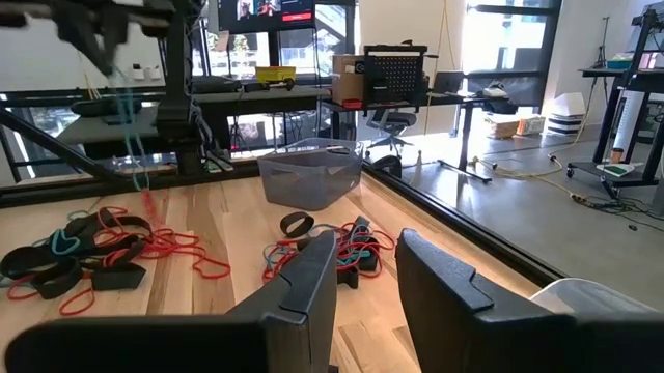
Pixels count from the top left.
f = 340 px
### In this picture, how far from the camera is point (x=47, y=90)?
101.6 in.

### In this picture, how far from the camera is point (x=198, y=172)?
28.1 in.

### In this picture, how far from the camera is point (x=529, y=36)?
178.3 in.

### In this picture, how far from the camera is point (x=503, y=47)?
175.4 in.

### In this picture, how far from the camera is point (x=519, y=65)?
182.2 in.

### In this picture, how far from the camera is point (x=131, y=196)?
25.5 in.

